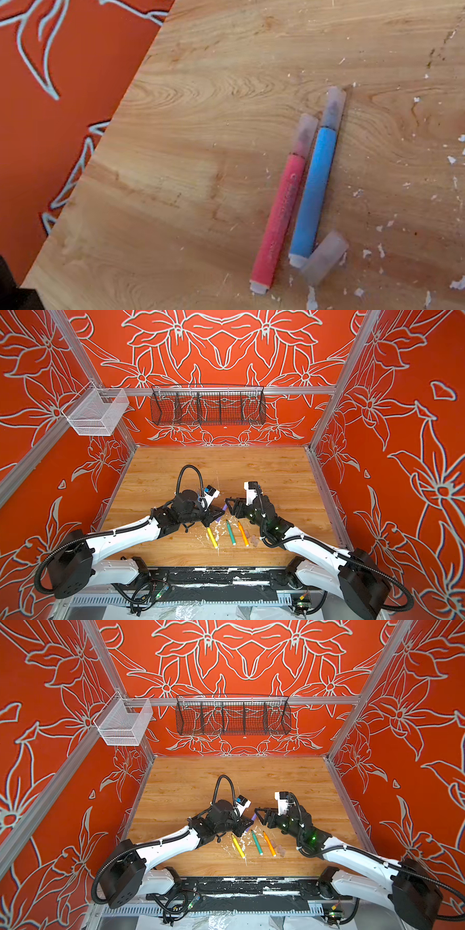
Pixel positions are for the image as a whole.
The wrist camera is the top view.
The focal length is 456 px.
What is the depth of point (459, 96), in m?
0.31
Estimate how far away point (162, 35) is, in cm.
71.8
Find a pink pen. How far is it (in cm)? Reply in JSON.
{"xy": [282, 212], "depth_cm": 34.9}
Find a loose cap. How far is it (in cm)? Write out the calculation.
Position in the image: (325, 257)
Endpoints: (306, 280), (342, 236)
Apparent span = sqrt((342 - 306)^2 + (280 - 236)^2) = 57 px
Real span ≈ 3.8 cm
Distance = focal length * real span / apparent span = 456 * 3.8 / 57 = 30.4 cm
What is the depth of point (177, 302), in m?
0.39
